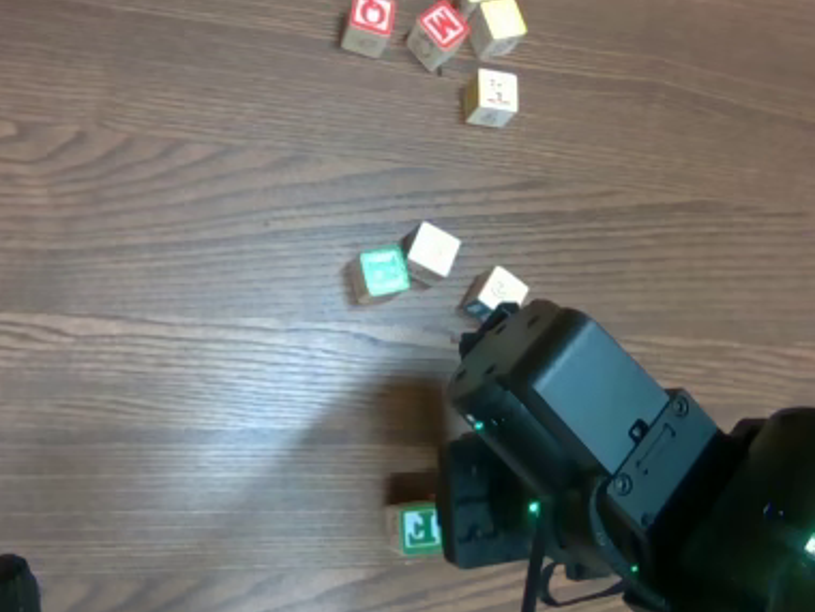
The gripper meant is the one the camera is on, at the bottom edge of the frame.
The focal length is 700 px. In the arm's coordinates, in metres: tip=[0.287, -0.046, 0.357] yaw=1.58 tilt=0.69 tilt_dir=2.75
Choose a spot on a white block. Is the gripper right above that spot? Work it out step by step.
White block: pixel (430, 248)
Where the gripper would land: (212, 493)
Offset right in the picture ≈ 0.134 m
Offset up in the picture ≈ 0.164 m
Picture right, in the arm's axes = (cos(yaw), sin(yaw)) = (cos(1.58), sin(1.58)) = (-0.009, 1.000)
Picture up, in the arm's axes = (-sin(yaw), cos(yaw)) = (-1.000, -0.009)
Move = offset right × picture right + offset up × picture up = 0.134 × (-0.009, 1.000) + 0.164 × (-1.000, -0.009) = (-0.165, 0.133) m
New position = tip + move = (0.287, -0.046) + (-0.165, 0.133) = (0.122, 0.087) m
Length of the move = √((-0.165)² + 0.133²) = 0.212 m
Lined up (within 0.02 m)? 0.212 ≥ 0.02, so no
